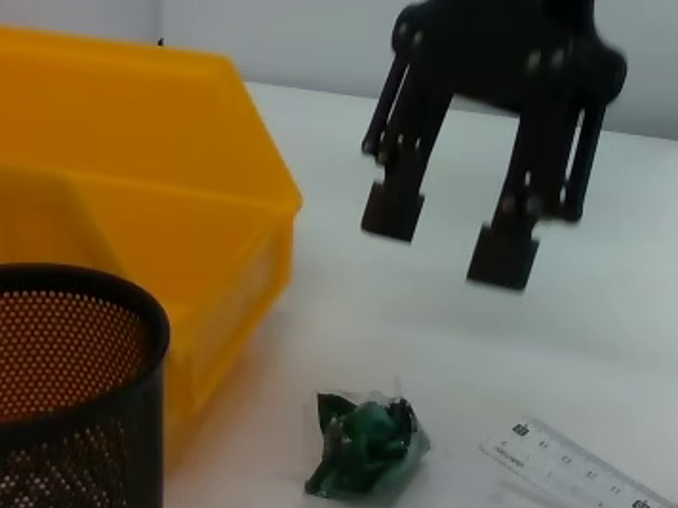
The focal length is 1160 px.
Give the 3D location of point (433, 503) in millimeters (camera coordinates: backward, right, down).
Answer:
(-417, 34, 89)

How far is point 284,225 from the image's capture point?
48.7 cm

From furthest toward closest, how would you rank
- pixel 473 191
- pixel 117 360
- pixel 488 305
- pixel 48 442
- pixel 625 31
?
pixel 625 31
pixel 473 191
pixel 488 305
pixel 117 360
pixel 48 442

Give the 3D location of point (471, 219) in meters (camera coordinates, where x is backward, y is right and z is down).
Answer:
(-0.633, 0.073, -0.019)

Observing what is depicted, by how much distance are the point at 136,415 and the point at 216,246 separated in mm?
206

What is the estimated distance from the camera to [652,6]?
29.55 inches

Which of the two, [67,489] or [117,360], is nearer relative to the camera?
[67,489]

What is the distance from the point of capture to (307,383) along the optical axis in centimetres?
48.2

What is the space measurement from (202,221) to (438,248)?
149 mm

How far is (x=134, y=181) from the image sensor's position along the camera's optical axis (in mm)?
507

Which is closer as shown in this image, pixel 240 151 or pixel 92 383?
pixel 92 383

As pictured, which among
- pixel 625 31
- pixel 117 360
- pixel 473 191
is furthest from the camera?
pixel 625 31

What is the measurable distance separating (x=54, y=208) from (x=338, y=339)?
0.176m

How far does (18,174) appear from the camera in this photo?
370 mm

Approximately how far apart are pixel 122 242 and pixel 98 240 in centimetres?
14.4

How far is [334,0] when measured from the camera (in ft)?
2.643

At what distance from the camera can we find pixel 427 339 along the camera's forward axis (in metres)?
0.517

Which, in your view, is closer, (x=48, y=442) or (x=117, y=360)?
(x=48, y=442)

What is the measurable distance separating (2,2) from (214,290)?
1.004 ft

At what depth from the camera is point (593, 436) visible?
0.455 m

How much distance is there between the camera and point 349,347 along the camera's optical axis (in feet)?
1.672

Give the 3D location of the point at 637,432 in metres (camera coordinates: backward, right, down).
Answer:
(-0.459, 0.118, 0.071)

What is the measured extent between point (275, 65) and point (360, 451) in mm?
481
